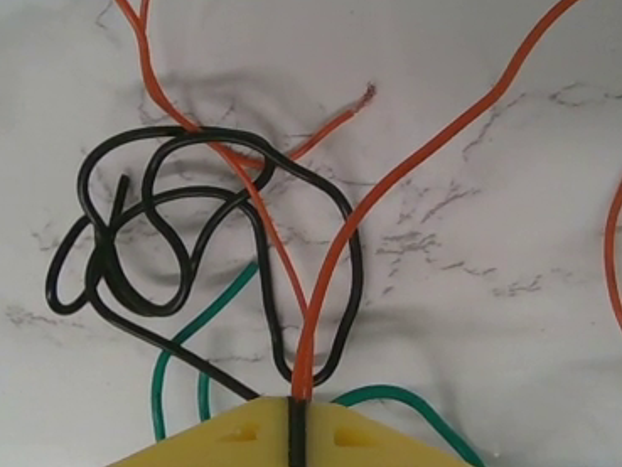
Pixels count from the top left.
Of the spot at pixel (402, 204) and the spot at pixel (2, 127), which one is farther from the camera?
spot at pixel (2, 127)
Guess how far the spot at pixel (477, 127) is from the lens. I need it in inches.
5.9
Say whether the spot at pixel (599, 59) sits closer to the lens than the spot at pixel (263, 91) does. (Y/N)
Y
